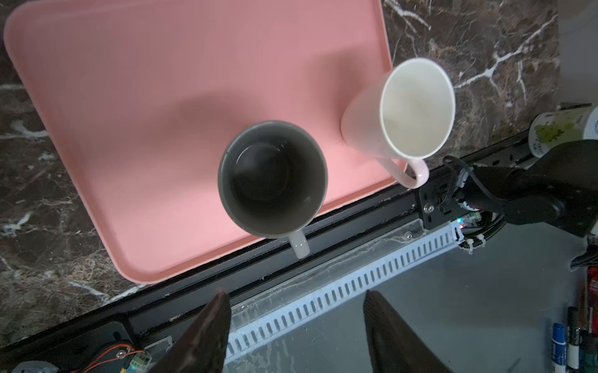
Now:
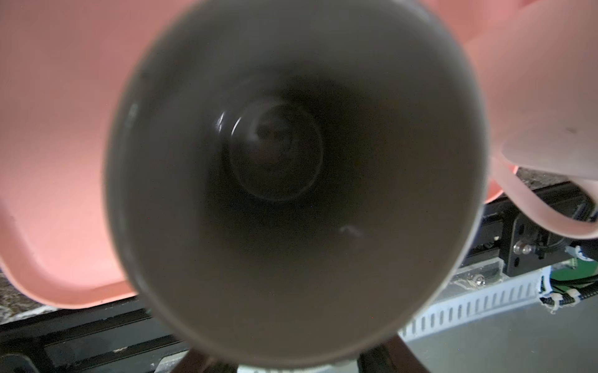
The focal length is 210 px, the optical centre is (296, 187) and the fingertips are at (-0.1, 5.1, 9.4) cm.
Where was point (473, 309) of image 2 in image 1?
[411, 257]
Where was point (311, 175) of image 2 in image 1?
[284, 182]
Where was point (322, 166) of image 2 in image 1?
[288, 176]
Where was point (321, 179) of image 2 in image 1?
[288, 184]
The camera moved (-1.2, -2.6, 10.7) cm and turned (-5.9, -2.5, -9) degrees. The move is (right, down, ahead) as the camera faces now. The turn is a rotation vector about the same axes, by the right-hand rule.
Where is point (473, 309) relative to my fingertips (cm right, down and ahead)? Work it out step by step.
Match in image 1: (411, 257)
Lens distortion: small
Without the rotation = (411, 257) rotated by (5.9, 2.5, 9) degrees = (408, 253)
Disparity in x = 408 − 473 = -65 px
Pixels from centre = 408 − 296 = 112 px
Depth = (focal length × move right − pixels from centre × move ahead) / disparity = (210 × (-1.2) − 112 × 10.7) / (-65) = (-252 − 1198.4) / (-65) = -1450.4 / (-65) = 22.3 cm
Right of the camera ≈ 18.9 cm
Down from the camera ≈ 12.2 cm
From the fingertips = (right, down, depth) − fingertips = (18.9, 12.2, 22.3) − (-0.1, 5.1, 9.4) = (19.0, 7.1, 12.9) cm
If I closed now, would that point be between the fingertips? no
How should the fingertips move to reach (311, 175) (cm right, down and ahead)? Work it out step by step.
Match in image 1: (284, 182)
Lens distortion: small, but non-square pixels can throw off triangulation
Depth ≈ 15.3 cm
Right of the camera = (x − centre x) × depth / focal length = (311 − 296) × 15.3 / 210 = 1.1 cm
Down from the camera = (y − centre y) × depth / focal length = (175 − 187) × 15.3 / 210 = -0.9 cm
From the fingertips = (right, down, depth) − fingertips = (1.1, -0.9, 15.3) − (-0.1, 5.1, 9.4) = (1.2, -6.0, 5.9) cm
If I closed now, would that point be between the fingertips? no
